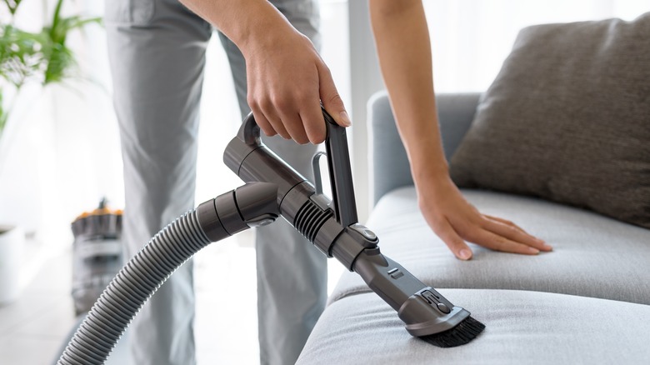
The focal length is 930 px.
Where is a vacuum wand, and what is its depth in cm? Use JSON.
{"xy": [348, 232], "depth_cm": 101.4}
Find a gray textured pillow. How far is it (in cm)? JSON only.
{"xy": [568, 119], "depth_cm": 162.4}
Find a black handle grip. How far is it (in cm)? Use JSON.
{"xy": [332, 164], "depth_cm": 98.4}
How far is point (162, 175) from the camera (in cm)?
151.2
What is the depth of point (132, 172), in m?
1.516
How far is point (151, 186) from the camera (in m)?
1.512
